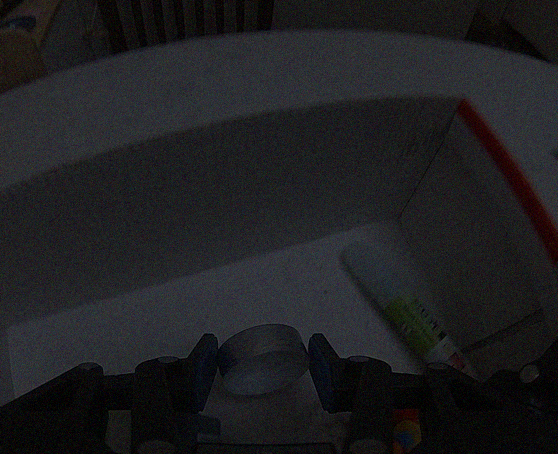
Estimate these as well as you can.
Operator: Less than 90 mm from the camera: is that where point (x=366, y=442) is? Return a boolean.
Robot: true
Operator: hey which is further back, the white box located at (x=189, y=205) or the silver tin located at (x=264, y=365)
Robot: the white box
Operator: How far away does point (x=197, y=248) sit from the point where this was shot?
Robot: 187 mm
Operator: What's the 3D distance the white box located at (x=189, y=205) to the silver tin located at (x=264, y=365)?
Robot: 76 mm
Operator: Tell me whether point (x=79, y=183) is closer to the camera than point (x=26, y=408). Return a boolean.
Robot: false
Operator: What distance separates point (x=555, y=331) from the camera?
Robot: 118 mm
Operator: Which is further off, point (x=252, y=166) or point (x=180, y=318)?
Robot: point (x=180, y=318)
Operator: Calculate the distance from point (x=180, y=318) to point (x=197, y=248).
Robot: 43 mm
